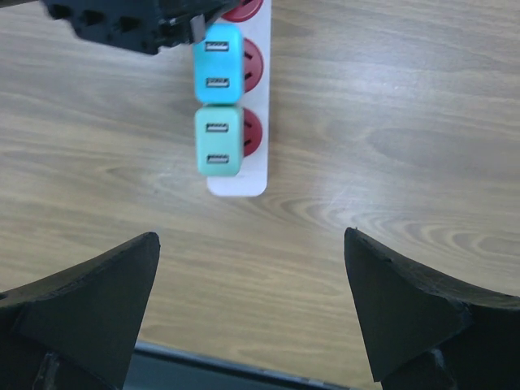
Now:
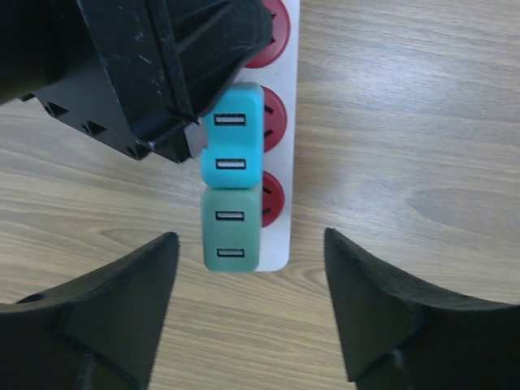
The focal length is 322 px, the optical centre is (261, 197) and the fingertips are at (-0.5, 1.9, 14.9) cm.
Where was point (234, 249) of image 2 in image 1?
[220, 156]
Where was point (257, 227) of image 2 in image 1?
[237, 138]
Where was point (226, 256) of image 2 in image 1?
[214, 163]
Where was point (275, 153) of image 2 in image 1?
[254, 92]
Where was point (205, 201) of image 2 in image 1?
[199, 115]
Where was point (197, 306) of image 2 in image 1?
[189, 237]
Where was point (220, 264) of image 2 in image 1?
[209, 169]
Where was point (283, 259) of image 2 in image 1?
[262, 185]
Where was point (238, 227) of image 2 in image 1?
[224, 137]
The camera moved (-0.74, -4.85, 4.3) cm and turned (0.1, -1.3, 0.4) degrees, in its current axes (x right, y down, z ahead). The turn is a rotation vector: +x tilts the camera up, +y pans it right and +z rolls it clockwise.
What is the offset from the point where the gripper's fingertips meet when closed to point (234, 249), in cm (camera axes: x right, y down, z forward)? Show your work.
Same point in image 1: (220, 156)
Lens distortion: small
Without the rotation = (220, 156) rotated by (-0.1, 1.3, -0.4) degrees = (227, 157)
Shift in y = 157 − 249 = -92 px
Pixels from centre = 157 − 197 = -40 px
Depth = (focal length × move down − pixels from centre × move ahead) ÷ shift = (322 × (-4.85) − (-40) × 4.3) ÷ (-92) = (-1561.7 − (-172)) ÷ (-92) = -1389.7 ÷ (-92) = 15.1 cm
Right of the camera = (x − centre x) × depth ÷ focal length = (234 − 261) × 15.1 ÷ 322 = -1.3 cm
Down from the camera = (y − centre y) × depth ÷ focal length = (249 − 197) × 15.1 ÷ 322 = 2.4 cm
From the fingertips = (right, down, depth) − fingertips = (-1.3, 2.4, 15.1) − (-0.5, 1.9, 14.9) = (-0.8, 0.5, 0.2) cm
Between the fingers? yes
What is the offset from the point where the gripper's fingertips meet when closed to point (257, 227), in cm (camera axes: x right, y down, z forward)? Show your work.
Same point in image 1: (237, 138)
Lens distortion: small
Without the rotation = (237, 138) rotated by (-0.1, 1.3, -0.4) degrees = (244, 139)
Shift in y = 139 − 227 = -88 px
Pixels from centre = 139 − 197 = -58 px
Depth = (focal length × move down − pixels from centre × move ahead) ÷ shift = (322 × (-4.85) − (-58) × 4.3) ÷ (-88) = (-1561.7 − (-249.4)) ÷ (-88) = -1312.3 ÷ (-88) = 14.9 cm
Right of the camera = (x − centre x) × depth ÷ focal length = (257 − 261) × 14.9 ÷ 322 = -0.2 cm
Down from the camera = (y − centre y) × depth ÷ focal length = (227 − 197) × 14.9 ÷ 322 = 1.4 cm
From the fingertips = (right, down, depth) − fingertips = (-0.2, 1.4, 14.9) − (-0.5, 1.9, 14.9) = (0.3, -0.5, 0.0) cm
Between the fingers? yes
